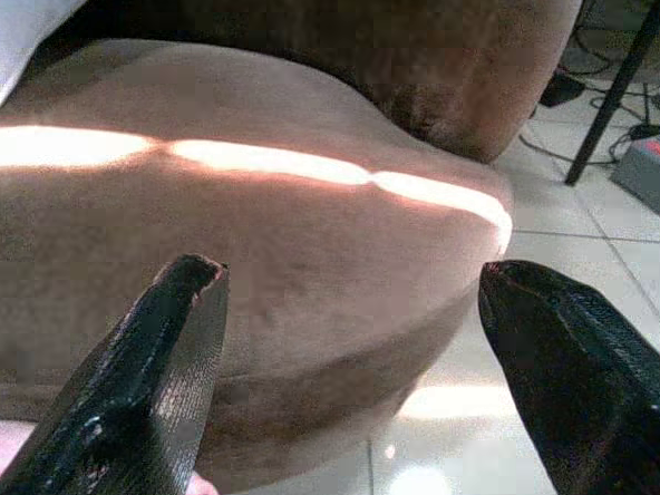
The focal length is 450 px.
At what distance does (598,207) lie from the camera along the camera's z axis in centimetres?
109.9

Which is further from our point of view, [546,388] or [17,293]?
[17,293]

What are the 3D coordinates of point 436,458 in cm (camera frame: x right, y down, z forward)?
(14.6, 29.1, 63.1)

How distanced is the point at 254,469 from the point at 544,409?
41.3cm

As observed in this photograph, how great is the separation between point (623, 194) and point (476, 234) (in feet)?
3.141

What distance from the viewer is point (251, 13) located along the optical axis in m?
0.600

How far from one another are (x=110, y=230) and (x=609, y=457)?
312 mm

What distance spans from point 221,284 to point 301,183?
283 millimetres

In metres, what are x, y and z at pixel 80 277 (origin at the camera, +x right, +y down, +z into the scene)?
(-0.161, 0.019, 0.290)

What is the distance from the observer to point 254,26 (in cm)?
60.8

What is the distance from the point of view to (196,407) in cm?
7.9

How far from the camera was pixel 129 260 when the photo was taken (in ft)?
0.983

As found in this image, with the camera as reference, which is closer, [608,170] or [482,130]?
[482,130]

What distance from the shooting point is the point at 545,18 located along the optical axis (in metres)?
0.392

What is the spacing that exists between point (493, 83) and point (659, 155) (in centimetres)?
90.5

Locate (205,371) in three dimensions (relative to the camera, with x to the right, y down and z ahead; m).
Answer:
(-0.023, 0.023, 0.085)

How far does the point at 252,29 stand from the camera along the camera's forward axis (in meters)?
0.612

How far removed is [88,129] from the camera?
0.373m

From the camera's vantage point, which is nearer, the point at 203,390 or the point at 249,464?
the point at 203,390

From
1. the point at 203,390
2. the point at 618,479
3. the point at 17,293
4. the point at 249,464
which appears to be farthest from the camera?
the point at 249,464

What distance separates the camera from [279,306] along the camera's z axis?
30.7 cm

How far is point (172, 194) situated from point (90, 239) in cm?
6.4

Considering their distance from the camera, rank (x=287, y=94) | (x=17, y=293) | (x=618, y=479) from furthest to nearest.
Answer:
(x=287, y=94)
(x=17, y=293)
(x=618, y=479)
